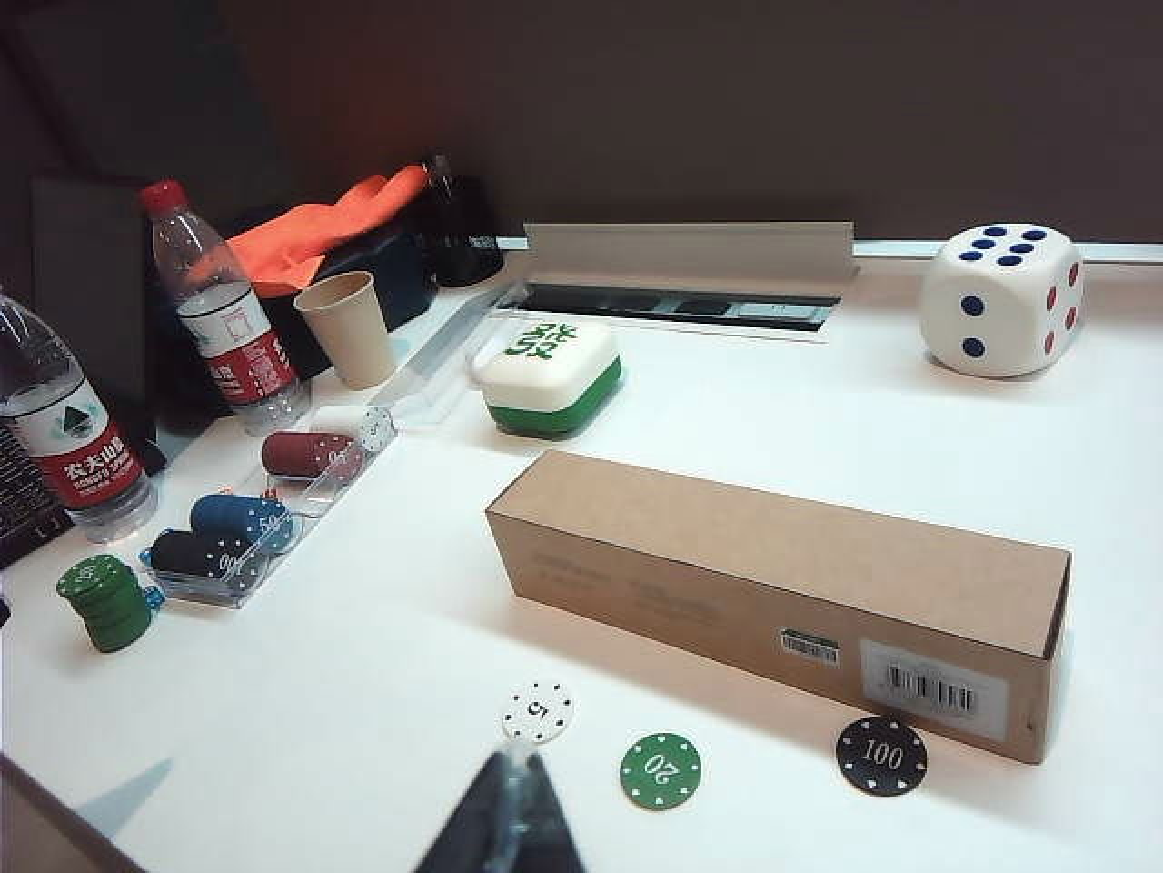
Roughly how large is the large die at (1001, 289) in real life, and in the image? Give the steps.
Real size ≈ 10.7 cm
Opposite edges: (1001, 224), (1001, 375)
Size in the image = 375 - 224 = 151 px
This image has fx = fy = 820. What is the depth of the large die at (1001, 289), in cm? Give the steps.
Depth = focal length · real size / size in the image = 820 · 10.7 / 151 = 58.1 cm
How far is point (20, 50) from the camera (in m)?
2.55
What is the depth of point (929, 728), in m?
0.38
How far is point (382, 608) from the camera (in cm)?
53.4
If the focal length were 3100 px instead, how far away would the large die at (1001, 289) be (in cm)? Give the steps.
Depth = focal length · real size / size in the image = 3100 · 10.7 / 151 = 219.7 cm
